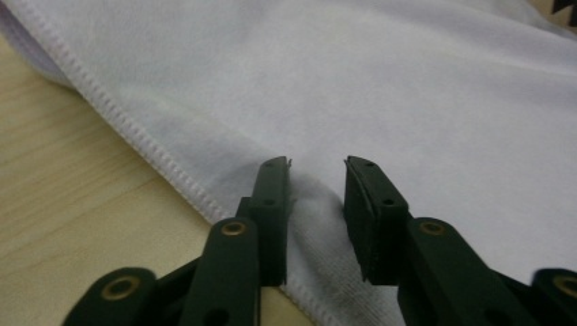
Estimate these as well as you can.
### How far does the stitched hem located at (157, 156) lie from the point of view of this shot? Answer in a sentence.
I'd estimate 9.4 cm.

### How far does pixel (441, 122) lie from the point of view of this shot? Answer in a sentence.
I'd estimate 17.1 cm.

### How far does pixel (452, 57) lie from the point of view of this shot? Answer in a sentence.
I'd estimate 20.1 cm.

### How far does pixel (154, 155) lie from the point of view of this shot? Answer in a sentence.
I'd estimate 9.4 cm.

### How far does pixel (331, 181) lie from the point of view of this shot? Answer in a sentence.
I'd estimate 12.0 cm.

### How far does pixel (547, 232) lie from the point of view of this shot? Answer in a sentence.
I'd estimate 14.5 cm.

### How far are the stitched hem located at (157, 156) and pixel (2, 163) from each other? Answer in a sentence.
My estimate is 6.3 cm.

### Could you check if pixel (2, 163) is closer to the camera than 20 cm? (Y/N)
Y

